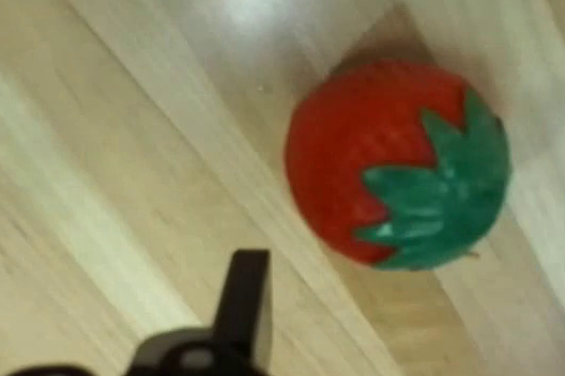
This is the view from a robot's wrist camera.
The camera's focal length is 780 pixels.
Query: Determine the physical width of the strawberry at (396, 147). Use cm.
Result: Just about 4.6 centimetres.
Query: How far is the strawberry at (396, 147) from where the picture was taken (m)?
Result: It's 0.151 metres away.
